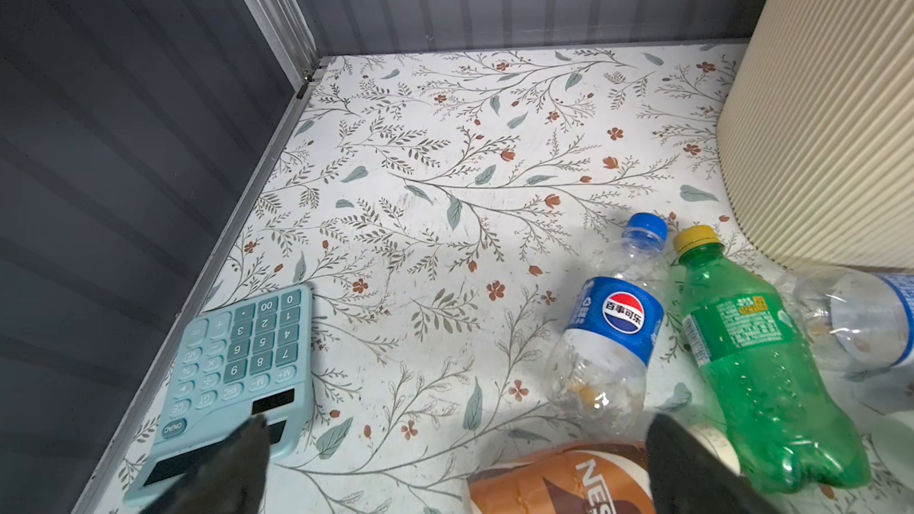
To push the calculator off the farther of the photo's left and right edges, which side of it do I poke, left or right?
left

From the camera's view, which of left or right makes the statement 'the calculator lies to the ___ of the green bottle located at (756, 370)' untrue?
right

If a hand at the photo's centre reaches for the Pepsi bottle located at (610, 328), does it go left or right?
right

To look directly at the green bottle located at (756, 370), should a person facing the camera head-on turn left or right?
left

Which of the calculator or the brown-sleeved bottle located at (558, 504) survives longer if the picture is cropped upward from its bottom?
the calculator

